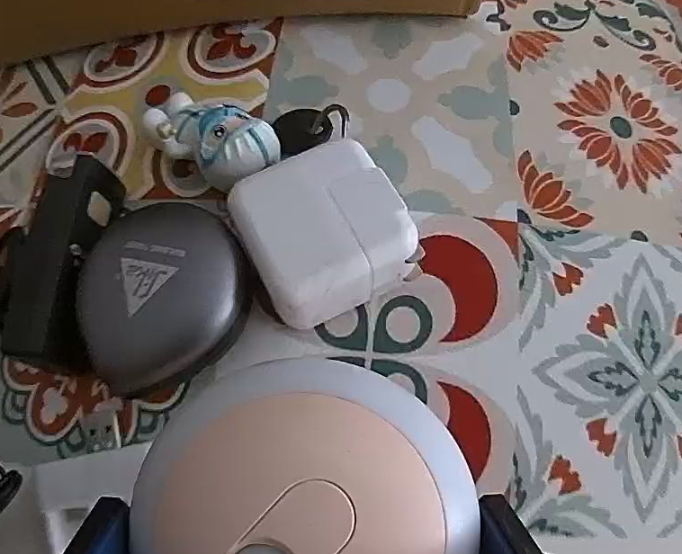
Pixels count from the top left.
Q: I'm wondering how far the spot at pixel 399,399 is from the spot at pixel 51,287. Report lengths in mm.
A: 112 mm
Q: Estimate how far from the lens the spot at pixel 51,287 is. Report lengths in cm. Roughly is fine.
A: 15 cm
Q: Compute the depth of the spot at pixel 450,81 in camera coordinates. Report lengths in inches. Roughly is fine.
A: 8 in
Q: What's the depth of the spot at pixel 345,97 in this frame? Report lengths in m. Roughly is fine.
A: 0.20 m
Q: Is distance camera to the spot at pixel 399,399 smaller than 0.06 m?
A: nope
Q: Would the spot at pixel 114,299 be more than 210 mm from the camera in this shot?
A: nope
